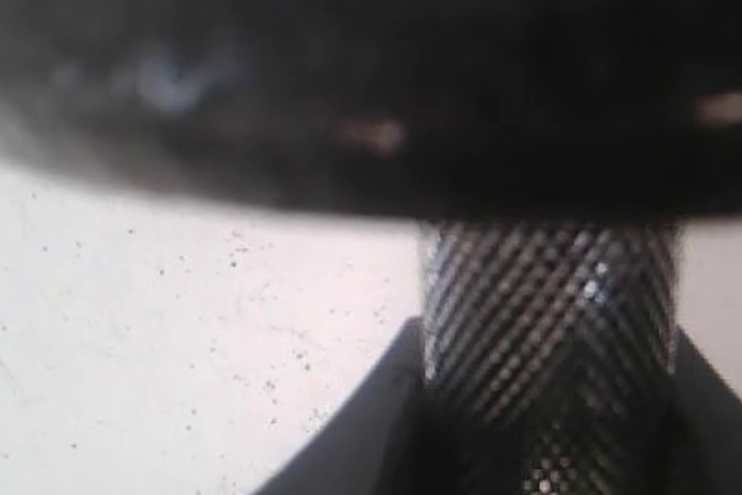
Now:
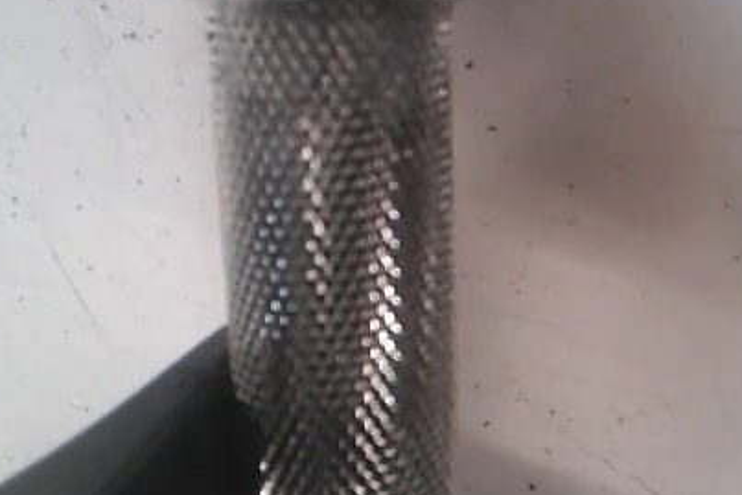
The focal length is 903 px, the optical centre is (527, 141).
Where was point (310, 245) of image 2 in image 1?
moved
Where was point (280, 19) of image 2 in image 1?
moved
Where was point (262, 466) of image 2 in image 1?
on the gripper
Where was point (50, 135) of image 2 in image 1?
[1, 225]
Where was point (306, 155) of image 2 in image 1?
moved
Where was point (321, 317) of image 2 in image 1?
moved
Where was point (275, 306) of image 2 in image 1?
moved
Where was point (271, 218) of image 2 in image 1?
moved
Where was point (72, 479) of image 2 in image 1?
on the gripper
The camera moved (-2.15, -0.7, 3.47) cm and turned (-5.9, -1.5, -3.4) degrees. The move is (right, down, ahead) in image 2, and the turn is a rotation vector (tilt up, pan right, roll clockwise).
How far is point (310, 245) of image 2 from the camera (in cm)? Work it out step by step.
In image 1: it moved, so can't triangulate
Depth by eye ≈ 8.9 cm
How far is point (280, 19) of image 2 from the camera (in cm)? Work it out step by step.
In image 1: it moved, so can't triangulate
Depth by eye ≈ 8.5 cm
